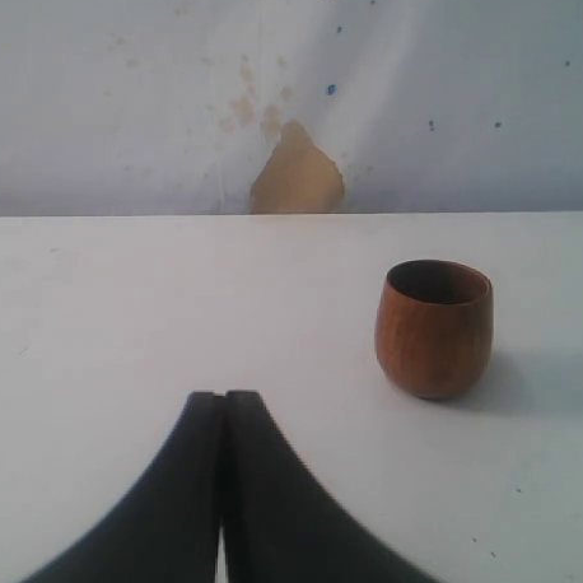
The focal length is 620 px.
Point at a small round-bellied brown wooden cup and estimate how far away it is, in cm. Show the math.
Position in the image: (434, 318)
Endpoints: (434, 260), (434, 399)
Apparent size = 399 - 260 = 139 px
Real size ~ 9.2 cm
Depth = focal length * real size / apparent size = 620 * 9.2 / 139 = 41.0 cm
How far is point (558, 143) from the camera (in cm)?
65.1
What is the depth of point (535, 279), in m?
0.541
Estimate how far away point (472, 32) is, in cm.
59.2
